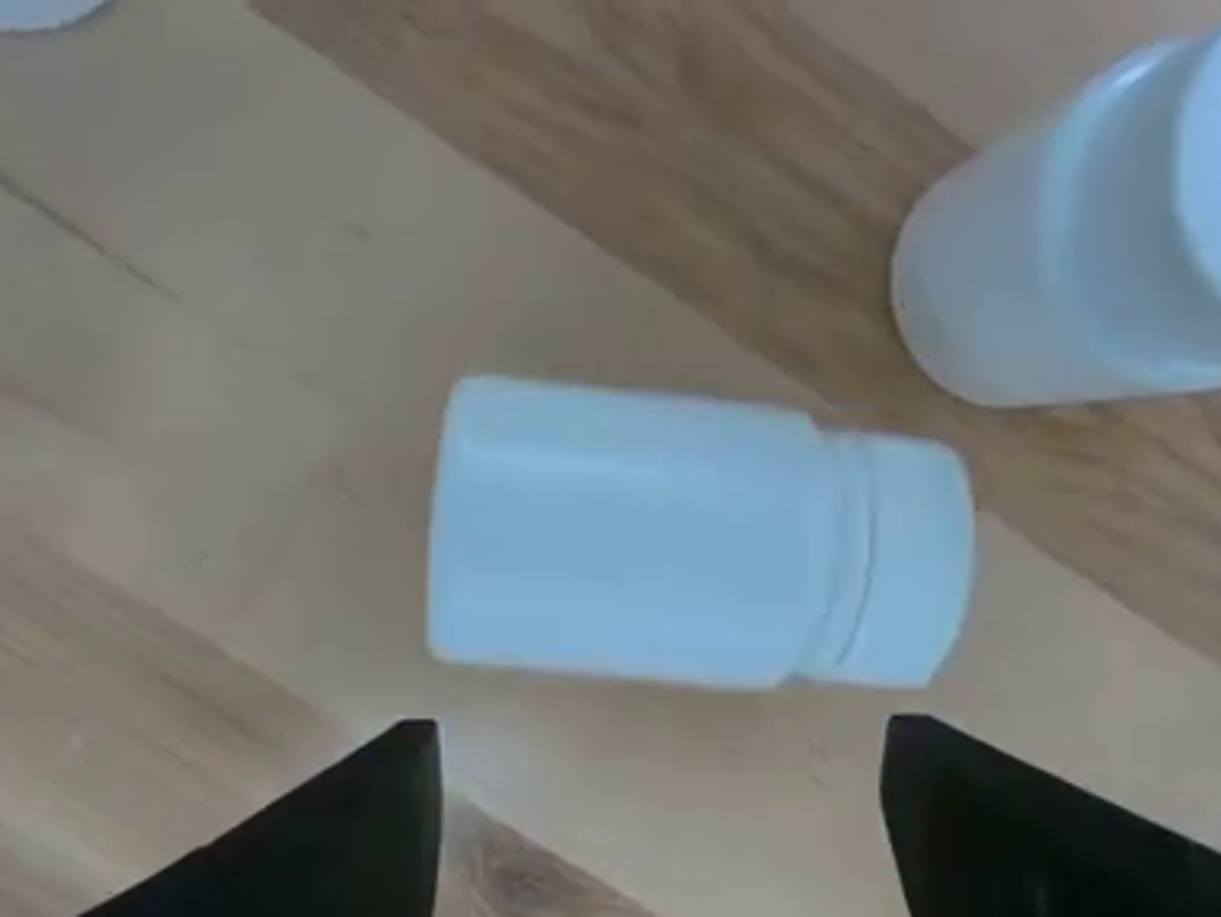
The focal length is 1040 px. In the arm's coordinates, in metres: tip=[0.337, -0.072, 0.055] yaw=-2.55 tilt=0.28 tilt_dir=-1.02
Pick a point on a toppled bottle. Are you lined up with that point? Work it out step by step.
Toppled bottle: pixel (692, 576)
Spot straight below the gripper: (638, 675)
Gap right in the image: about 0.005 m
Gap up in the image: about 0.018 m
Image right, in the arm's axes = (cos(yaw), sin(yaw)) = (cos(-2.55), sin(-2.55)) = (-0.830, -0.558)
Image up, in the arm's axes = (-sin(yaw), cos(yaw)) = (0.558, -0.830)
Move = gap right * image right + gap up * image up = 0.005 * (-0.830, -0.558) + 0.018 * (0.558, -0.830) = (0.006, -0.018) m
Goal = tip + move = (0.337, -0.072) + (0.006, -0.018) = (0.343, -0.090) m
Length of the move = sqrt(0.006^2 + (-0.018)^2) = 0.019 m
Lined up (within 0.02 m)? 0.019 < 0.02, so yes
